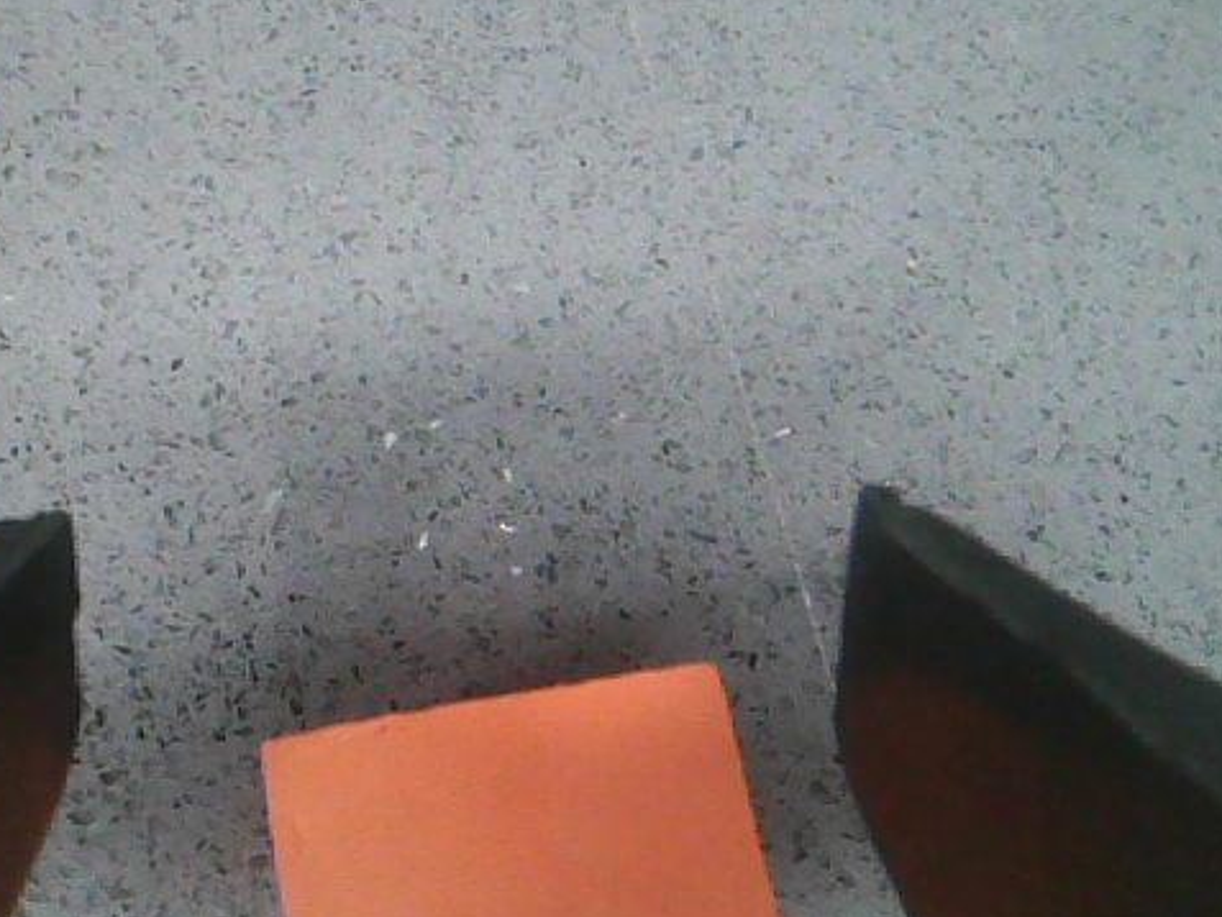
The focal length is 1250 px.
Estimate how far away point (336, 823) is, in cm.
15.1
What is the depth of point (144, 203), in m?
0.251
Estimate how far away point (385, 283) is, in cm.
24.9
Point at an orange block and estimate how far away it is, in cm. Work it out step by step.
Pixel: (562, 831)
Opposite edges: (283, 884), (752, 816)
Size in pixels = sqrt((752 - 283)^2 + (884 - 816)^2) = 474 px
Real size ≈ 5.7 cm
Distance from the camera = focal length * real size / size in pixels = 1250 * 5.7 / 474 = 15.0 cm
